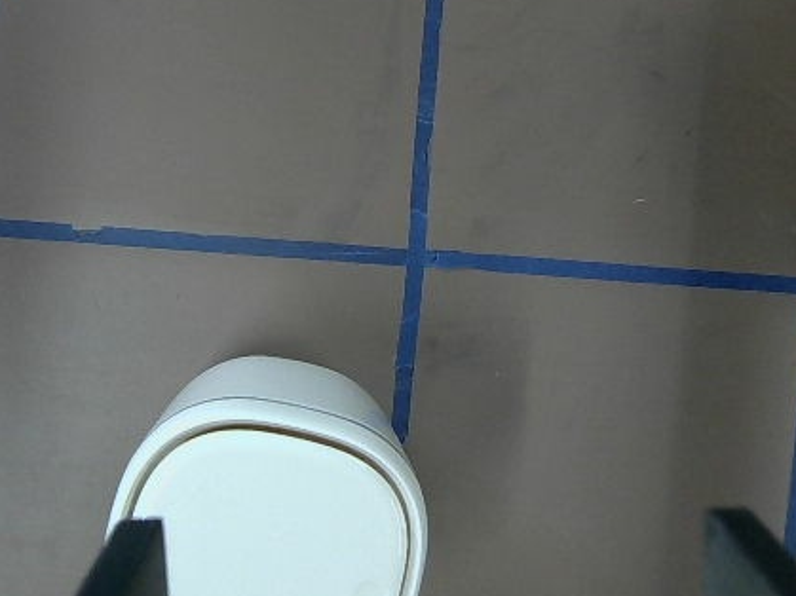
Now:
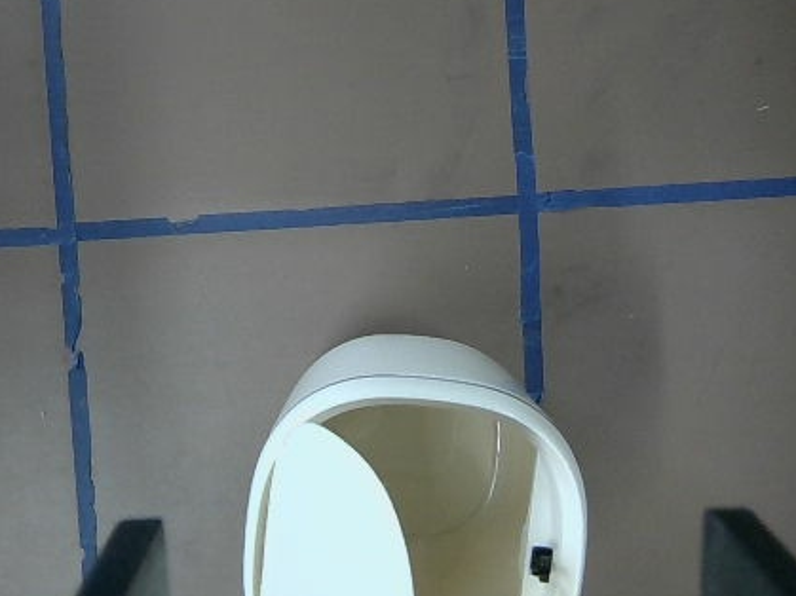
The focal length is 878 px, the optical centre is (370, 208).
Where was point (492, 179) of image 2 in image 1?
[387, 230]
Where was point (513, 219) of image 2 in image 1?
[401, 270]
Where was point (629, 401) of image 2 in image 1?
[484, 453]
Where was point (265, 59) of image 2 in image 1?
[187, 88]
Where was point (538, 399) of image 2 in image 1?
[402, 441]
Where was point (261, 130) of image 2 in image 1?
[174, 154]
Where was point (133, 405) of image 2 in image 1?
[12, 401]
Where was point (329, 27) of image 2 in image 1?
[253, 67]
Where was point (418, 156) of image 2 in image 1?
[321, 200]
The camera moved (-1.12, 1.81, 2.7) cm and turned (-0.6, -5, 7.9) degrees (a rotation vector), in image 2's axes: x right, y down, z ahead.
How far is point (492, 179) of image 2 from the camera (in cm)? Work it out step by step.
In image 1: (387, 230)
Lens distortion: small
Corrected for the turn = (387, 230) rotated by (0.6, 5, -7.9) degrees = (466, 213)
Disparity in y = 213 − 179 = 34 px
Pixels from centre = 213 − 208 = 5 px
Depth = (focal length × move down − pixels from centre × move ahead) ÷ disparity = (878 × 1.81 − 5 × 2.7) ÷ 34 = (1589.18 − 13.5) ÷ 34 = 1575.68 ÷ 34 = 46.3 cm
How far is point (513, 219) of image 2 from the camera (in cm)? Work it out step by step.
In image 1: (401, 270)
Lens distortion: small
Corrected for the turn = (401, 270) rotated by (0.6, 5, -7.9) degrees = (486, 251)
Disparity in y = 251 − 219 = 32 px
Pixels from centre = 251 − 208 = 43 px
Depth = (focal length × move down − pixels from centre × move ahead) ÷ disparity = (878 × 1.81 − 43 × 2.7) ÷ 32 = (1589.18 − 116.1) ÷ 32 = 1473.08 ÷ 32 = 46.0 cm
